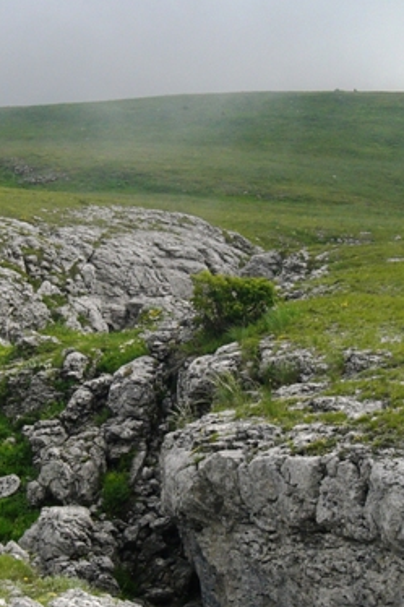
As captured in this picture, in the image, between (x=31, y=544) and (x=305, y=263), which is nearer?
(x=31, y=544)

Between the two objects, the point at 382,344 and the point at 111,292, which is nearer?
the point at 382,344

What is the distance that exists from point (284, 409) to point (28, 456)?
10566 millimetres

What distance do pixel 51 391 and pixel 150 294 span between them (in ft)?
80.1

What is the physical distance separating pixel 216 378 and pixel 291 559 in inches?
319

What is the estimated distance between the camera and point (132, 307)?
151 feet

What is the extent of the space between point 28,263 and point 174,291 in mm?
10993

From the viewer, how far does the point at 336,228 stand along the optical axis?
70551mm

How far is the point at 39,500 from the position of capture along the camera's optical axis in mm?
25403

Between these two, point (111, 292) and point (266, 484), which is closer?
point (266, 484)

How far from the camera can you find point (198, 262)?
59.7 m

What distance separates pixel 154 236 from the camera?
62490 mm

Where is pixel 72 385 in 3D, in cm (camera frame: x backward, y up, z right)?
(-3050, -341, -541)

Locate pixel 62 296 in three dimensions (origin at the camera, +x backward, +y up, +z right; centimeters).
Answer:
(-4856, 46, -923)

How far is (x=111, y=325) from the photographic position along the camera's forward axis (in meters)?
47.3

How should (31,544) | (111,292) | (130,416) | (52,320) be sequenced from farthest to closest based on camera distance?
(111,292) → (52,320) → (130,416) → (31,544)

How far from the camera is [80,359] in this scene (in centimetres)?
3123

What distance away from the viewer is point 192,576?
77.5 feet

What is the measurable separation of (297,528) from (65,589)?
635 cm

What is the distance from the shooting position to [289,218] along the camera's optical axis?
76626mm

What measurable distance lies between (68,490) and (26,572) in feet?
19.2

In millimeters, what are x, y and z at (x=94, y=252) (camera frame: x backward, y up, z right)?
(-56013, 3831, -8145)

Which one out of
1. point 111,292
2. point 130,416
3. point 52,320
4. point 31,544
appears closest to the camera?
point 31,544
